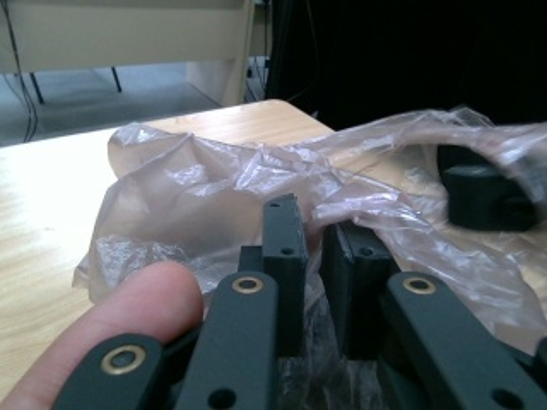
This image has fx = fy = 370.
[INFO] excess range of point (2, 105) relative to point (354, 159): 165.2 cm
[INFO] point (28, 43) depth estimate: 132.0 cm
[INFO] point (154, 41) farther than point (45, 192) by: 121.4 cm
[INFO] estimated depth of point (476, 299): 9.6 cm
